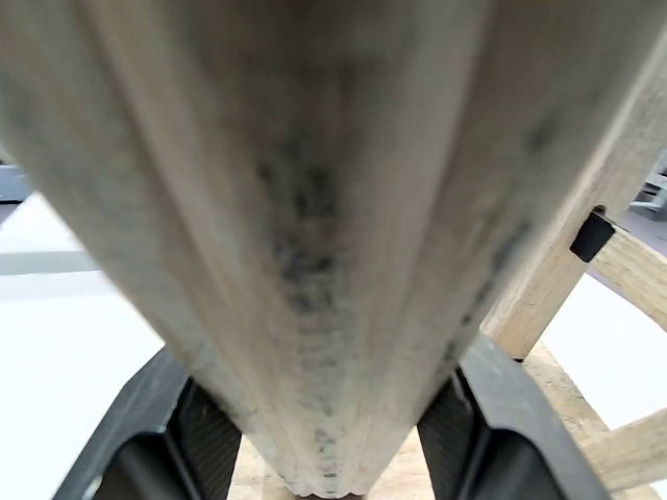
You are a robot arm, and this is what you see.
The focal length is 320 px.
[INFO] the spot at (591, 431) distance to camera: 19.5 cm
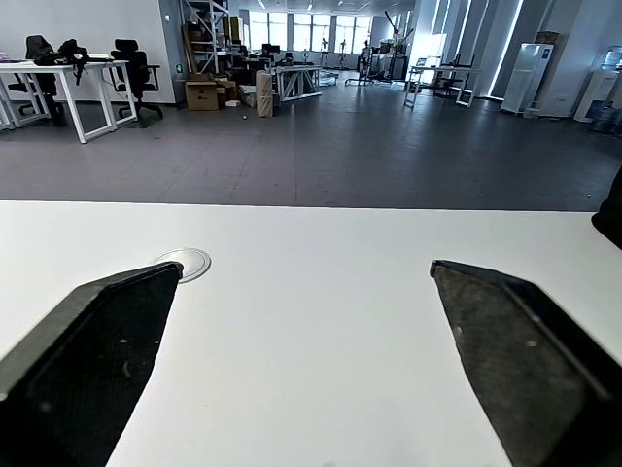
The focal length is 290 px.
[INFO] the spot at (346, 447) distance to camera: 16.7 cm
